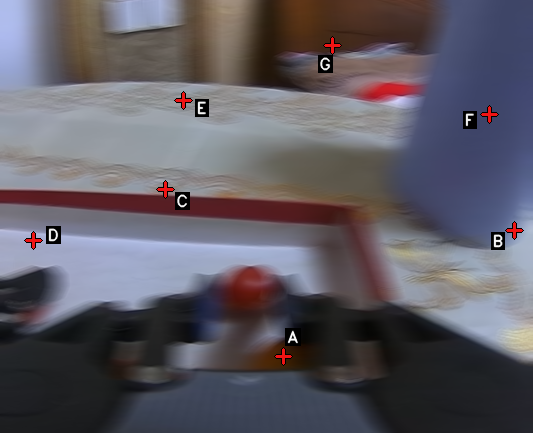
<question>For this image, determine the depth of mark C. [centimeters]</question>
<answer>25.7</answer>
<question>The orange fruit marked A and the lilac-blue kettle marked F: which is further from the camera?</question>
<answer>lilac-blue kettle</answer>
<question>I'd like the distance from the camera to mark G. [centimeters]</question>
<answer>108.4</answer>
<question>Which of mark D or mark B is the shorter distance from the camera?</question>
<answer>mark D</answer>
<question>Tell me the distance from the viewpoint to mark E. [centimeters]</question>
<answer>41.4</answer>
